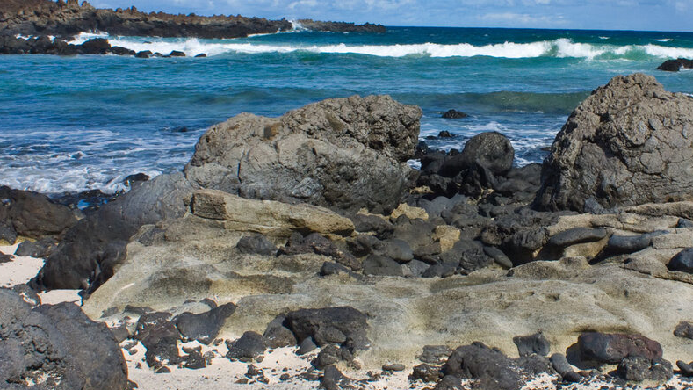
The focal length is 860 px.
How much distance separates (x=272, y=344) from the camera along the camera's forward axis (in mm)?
5251

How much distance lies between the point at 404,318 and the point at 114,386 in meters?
1.71

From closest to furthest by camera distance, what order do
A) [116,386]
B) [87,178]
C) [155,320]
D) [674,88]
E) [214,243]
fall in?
1. [116,386]
2. [155,320]
3. [214,243]
4. [87,178]
5. [674,88]

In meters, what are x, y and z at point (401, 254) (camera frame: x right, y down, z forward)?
(0.45, 0.48, 6.94)

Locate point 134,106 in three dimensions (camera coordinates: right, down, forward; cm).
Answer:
(-492, -208, 2099)

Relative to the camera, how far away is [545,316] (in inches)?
202

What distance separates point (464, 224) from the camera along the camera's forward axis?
801 cm

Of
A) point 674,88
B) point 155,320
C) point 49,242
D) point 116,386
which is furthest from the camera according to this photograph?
point 674,88

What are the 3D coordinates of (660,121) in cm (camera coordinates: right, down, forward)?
(295, -69, 777)

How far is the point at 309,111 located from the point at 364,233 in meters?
2.17

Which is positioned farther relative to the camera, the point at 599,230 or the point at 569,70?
the point at 569,70

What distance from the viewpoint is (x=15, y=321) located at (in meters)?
4.25

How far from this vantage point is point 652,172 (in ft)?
24.8

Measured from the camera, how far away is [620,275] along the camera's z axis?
221 inches

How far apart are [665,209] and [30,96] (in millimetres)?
19312

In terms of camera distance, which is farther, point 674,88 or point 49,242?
point 674,88

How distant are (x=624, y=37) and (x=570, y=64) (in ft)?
120

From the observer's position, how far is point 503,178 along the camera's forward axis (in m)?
10.3

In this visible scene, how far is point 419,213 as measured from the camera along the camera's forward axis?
8782 mm

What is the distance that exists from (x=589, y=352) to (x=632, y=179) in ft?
10.8

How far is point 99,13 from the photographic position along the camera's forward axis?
211ft

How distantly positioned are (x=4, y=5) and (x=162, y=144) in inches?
2094

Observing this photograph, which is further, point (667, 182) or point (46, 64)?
point (46, 64)
